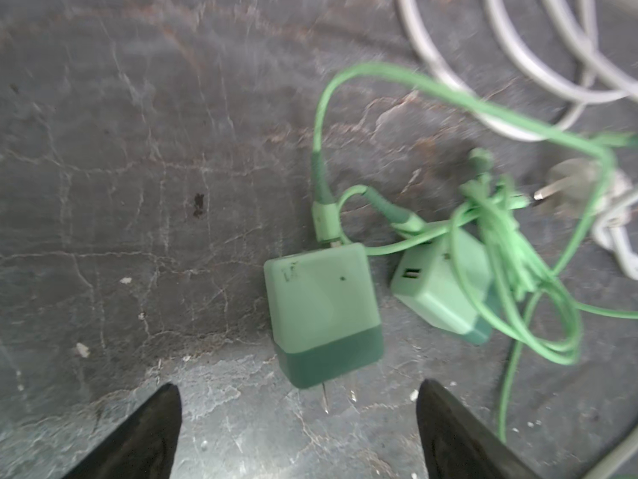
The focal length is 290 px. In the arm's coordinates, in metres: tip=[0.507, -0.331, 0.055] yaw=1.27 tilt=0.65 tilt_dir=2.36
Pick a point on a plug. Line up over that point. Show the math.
Plug: pixel (573, 176)
Spot straight below the gripper: (271, 369)
Error right in the picture ~ 0.174 m
Error up in the picture ~ 0.091 m
Picture right, in the arm's axes = (cos(yaw), sin(yaw)) = (cos(1.27), sin(1.27)) = (0.296, 0.955)
Picture up, in the arm's axes = (-sin(yaw), cos(yaw)) = (-0.955, 0.296)
Move = error right * picture right + error up * picture up = 0.174 * (0.296, 0.955) + 0.091 * (-0.955, 0.296) = (-0.035, 0.193) m
Goal = tip + move = (0.507, -0.331) + (-0.035, 0.193) = (0.472, -0.138) m
Length of the move = sqrt((-0.035)**2 + 0.193**2) = 0.196 m
Lined up already (within 0.02 m)? 0.196 >= 0.02, so no
